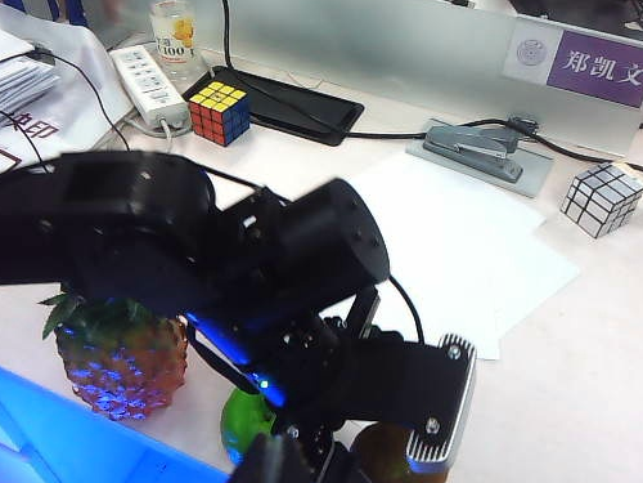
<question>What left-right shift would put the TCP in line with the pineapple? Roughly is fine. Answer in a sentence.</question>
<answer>The lateral move that lines the hand up with the pineapple is 16 cm left.</answer>
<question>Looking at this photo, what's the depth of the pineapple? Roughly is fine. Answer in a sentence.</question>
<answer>From the lens, the pineapple is about 46 cm away.</answer>
